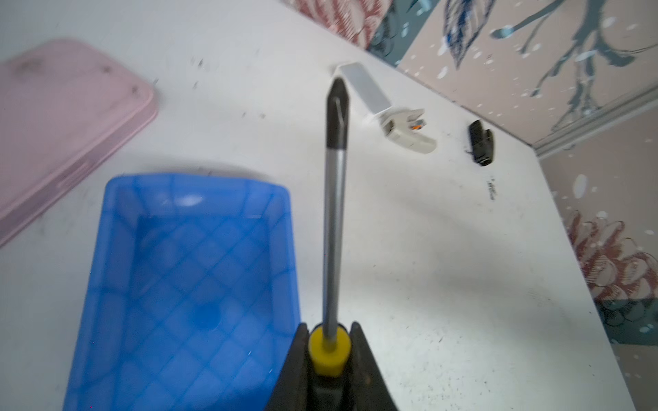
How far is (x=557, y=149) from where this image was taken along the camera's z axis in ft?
2.31

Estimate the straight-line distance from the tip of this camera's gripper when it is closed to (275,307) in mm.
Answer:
145

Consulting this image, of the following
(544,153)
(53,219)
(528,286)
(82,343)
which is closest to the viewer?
(82,343)

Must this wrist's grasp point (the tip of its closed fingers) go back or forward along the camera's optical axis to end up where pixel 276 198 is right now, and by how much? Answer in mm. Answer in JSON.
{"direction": "forward", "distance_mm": 125}

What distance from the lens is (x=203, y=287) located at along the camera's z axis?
21.1 cm

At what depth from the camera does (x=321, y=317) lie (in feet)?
0.82

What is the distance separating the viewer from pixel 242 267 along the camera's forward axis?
0.23m

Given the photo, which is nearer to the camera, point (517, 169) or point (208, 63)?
point (208, 63)

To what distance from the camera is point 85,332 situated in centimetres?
13.2

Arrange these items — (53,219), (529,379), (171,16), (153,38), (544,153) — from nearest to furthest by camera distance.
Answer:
(53,219) → (153,38) → (171,16) → (529,379) → (544,153)

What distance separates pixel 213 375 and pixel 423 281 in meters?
0.27

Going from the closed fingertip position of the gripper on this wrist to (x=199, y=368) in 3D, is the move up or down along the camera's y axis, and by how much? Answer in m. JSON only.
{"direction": "down", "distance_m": 0.078}

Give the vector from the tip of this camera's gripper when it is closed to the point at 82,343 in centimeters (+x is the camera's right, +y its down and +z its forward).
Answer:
(-13.7, 2.4, 3.5)

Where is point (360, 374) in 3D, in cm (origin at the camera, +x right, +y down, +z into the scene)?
(0.9, 4.4, 6.3)

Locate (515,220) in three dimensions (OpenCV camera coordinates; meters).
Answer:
(0.410, 0.041, 0.504)

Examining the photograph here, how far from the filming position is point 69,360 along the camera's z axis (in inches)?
6.43

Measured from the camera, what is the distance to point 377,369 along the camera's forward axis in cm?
6.4

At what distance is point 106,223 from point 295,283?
0.14m

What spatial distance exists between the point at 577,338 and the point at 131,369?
69.6cm

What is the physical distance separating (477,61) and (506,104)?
17.3 cm

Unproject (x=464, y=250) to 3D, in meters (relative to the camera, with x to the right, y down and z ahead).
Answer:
(0.234, 0.079, 0.394)

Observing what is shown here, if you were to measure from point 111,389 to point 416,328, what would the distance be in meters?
0.30

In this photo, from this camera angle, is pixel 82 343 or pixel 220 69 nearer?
pixel 82 343

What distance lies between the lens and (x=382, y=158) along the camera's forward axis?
38.8cm

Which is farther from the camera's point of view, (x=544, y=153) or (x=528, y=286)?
(x=544, y=153)

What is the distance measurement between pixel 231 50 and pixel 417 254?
390 millimetres

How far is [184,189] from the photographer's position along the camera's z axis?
187 mm
